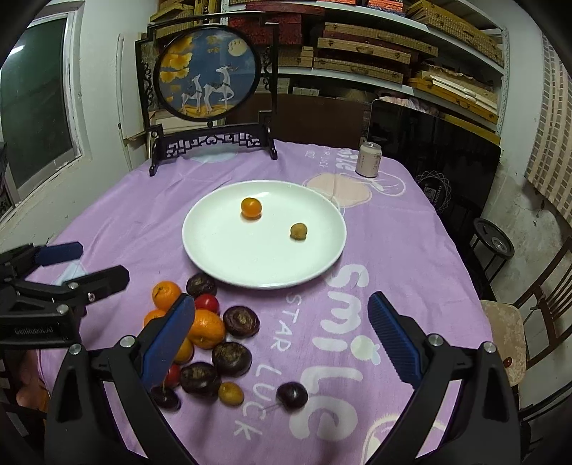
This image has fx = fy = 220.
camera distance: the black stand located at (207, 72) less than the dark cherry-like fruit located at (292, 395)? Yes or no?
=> No
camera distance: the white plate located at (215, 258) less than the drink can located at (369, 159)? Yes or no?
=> Yes
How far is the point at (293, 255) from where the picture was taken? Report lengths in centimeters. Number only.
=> 32.4
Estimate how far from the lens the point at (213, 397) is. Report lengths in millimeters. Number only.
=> 169
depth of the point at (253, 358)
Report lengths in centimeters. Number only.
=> 21.0
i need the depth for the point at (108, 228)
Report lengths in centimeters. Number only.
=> 35.0
